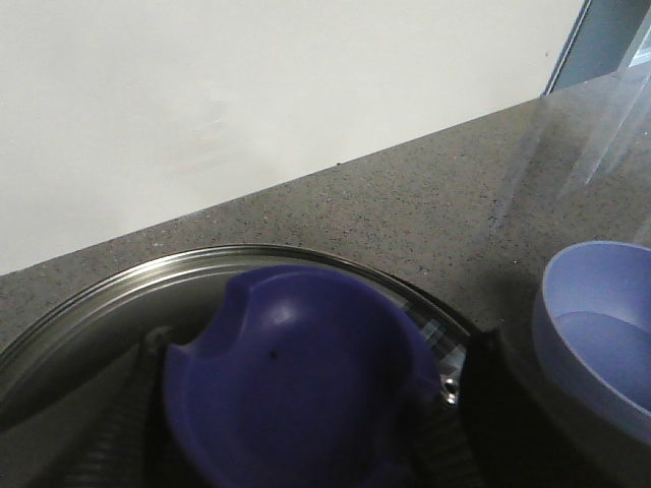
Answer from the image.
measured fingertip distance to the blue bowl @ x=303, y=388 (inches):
0.3
